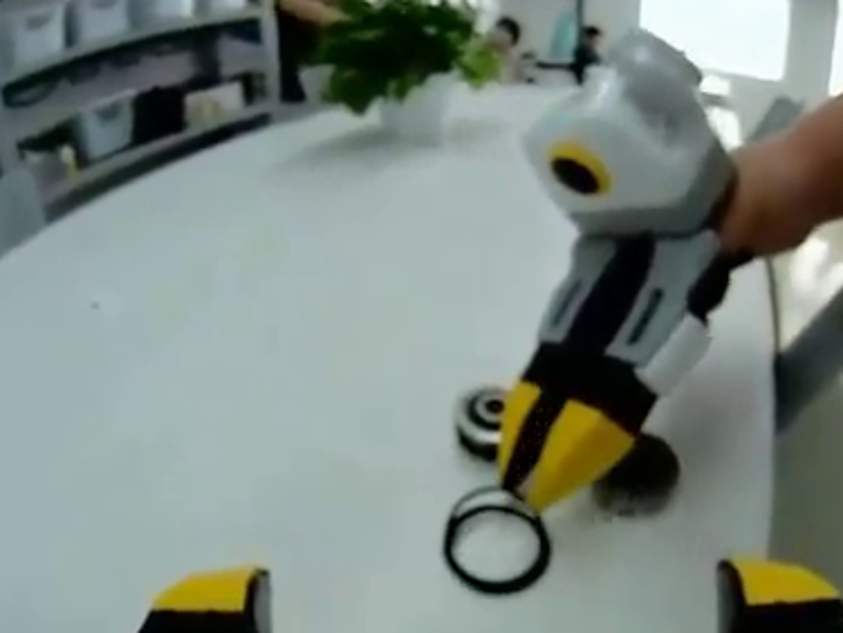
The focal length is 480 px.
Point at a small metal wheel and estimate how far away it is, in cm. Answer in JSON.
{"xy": [480, 409], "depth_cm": 24.2}
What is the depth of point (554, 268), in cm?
40.6
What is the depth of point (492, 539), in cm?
20.3
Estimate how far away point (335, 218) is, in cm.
51.3
